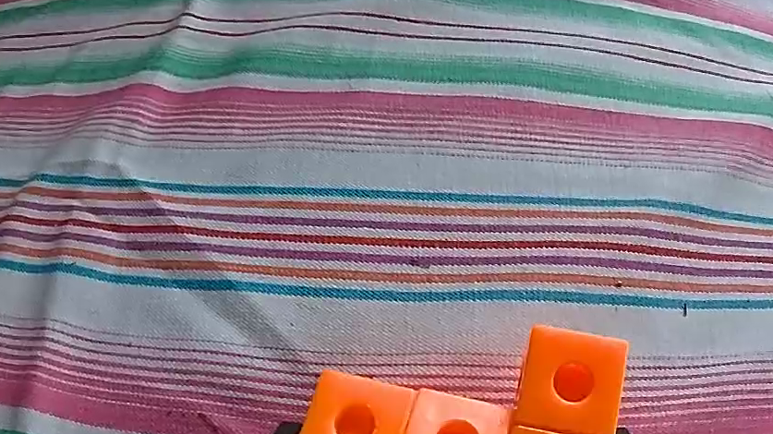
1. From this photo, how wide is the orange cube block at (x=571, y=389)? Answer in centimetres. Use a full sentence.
In reality, the orange cube block at (x=571, y=389) is 2.0 cm wide.
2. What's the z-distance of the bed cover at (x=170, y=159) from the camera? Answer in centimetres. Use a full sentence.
The distance from the camera to the bed cover at (x=170, y=159) is 15.1 cm.
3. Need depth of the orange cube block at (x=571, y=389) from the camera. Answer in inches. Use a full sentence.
The estimated depth of the orange cube block at (x=571, y=389) from the camera is 4.2 in.
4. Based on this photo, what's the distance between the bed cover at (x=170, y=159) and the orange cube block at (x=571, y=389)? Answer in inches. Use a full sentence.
The segment joining the bed cover at (x=170, y=159) and the orange cube block at (x=571, y=389) has a length of 5.1 in.
